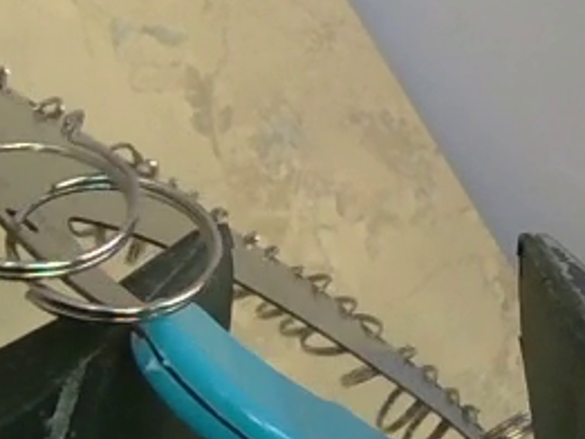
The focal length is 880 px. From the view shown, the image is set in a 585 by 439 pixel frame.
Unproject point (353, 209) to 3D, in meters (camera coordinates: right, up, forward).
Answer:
(0.049, 0.009, 0.706)

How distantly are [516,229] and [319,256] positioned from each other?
0.334 meters

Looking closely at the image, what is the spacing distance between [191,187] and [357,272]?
0.159 metres

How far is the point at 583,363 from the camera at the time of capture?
94 millimetres

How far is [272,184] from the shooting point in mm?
648

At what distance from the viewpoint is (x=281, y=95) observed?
70.5 centimetres

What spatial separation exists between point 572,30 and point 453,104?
0.149 m

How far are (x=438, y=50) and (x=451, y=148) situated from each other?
10.6 centimetres

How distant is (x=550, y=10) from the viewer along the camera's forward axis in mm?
817

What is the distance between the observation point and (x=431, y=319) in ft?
2.366

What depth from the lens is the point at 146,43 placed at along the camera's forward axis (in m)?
0.614

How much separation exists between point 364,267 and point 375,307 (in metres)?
0.032

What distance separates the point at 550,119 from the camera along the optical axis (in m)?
0.851

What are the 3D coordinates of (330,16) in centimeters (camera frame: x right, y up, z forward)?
(3.6, 19.3, 82.2)

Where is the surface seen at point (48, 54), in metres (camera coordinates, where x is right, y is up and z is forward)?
(-0.146, 0.101, 0.545)

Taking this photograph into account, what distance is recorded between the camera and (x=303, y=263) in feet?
2.075

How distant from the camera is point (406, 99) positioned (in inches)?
33.83
